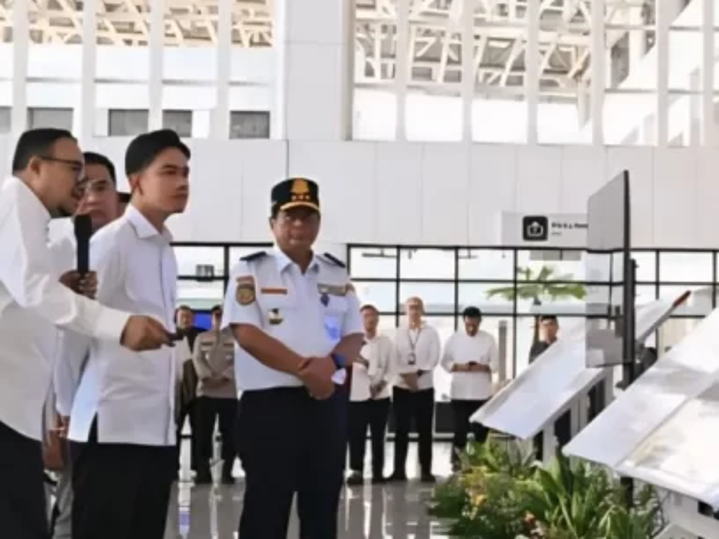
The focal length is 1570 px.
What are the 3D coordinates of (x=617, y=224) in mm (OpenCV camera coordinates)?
(1003, -175, 6043)

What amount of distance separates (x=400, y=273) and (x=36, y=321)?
15846mm

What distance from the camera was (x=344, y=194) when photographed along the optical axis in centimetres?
1906

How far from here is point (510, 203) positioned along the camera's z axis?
62.8ft

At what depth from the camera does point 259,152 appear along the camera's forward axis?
19098mm

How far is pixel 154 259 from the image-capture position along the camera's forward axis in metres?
4.49

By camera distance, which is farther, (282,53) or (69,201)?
(282,53)

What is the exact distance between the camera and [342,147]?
63.0ft

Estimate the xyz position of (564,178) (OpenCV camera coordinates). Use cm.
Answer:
(253, -112, 1920)

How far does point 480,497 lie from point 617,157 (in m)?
11.5

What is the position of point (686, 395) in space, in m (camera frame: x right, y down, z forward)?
(0.94, 0.36, 4.46)

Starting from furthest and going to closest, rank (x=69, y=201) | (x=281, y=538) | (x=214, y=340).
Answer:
(x=214, y=340) → (x=281, y=538) → (x=69, y=201)

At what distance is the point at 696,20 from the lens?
68.3ft

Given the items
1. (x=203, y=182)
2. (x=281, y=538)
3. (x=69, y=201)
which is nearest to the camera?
(x=69, y=201)

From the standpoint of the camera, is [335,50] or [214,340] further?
[335,50]

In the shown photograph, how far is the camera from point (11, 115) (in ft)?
64.3

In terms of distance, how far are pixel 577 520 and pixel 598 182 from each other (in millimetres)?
13862

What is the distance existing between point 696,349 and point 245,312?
1476 millimetres

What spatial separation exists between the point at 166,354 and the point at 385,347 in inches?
367

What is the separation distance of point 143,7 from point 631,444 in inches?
980

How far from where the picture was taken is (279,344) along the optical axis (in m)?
4.88

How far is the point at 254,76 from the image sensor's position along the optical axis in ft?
64.4

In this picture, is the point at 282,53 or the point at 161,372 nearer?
the point at 161,372
